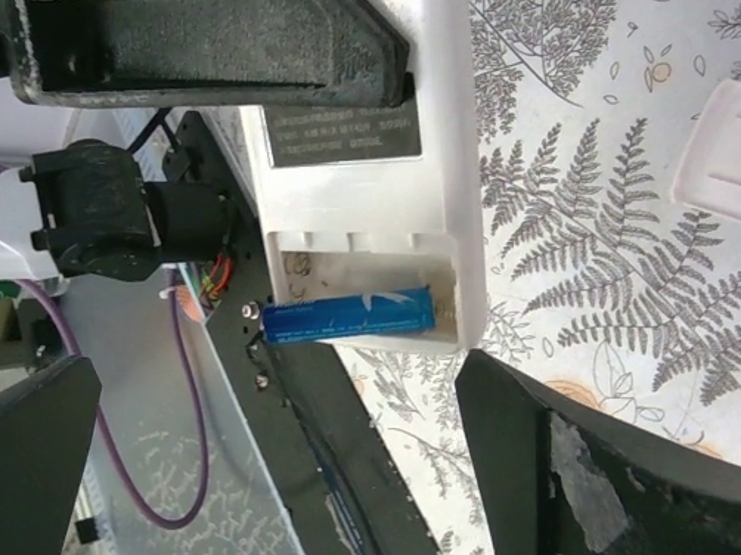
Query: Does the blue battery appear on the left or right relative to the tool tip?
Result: right
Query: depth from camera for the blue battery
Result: 0.15 m
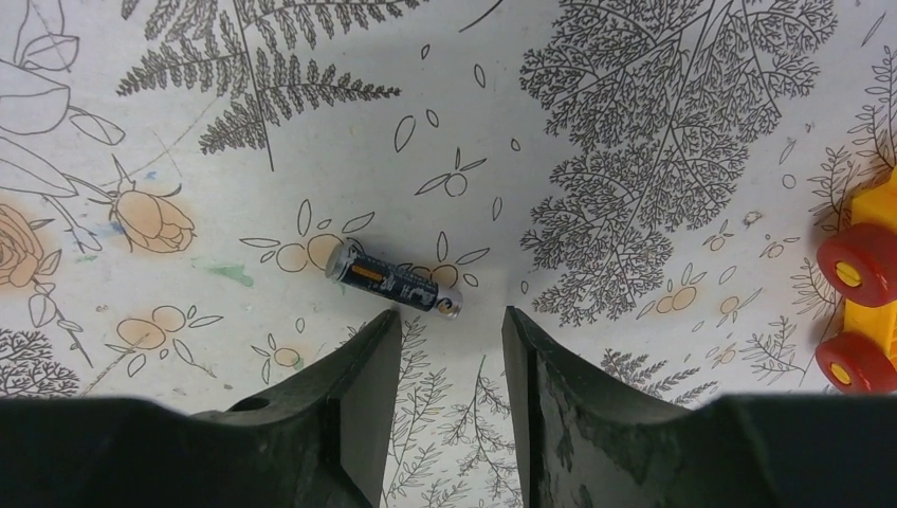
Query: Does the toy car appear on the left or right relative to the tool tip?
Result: right
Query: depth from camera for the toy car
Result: 0.15 m
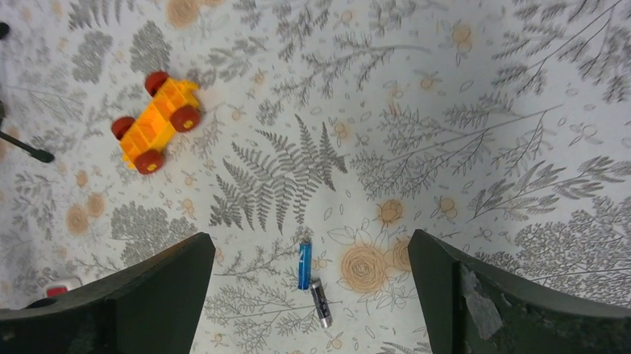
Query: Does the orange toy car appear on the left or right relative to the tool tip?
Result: left
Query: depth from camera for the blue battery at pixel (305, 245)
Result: 0.31 m
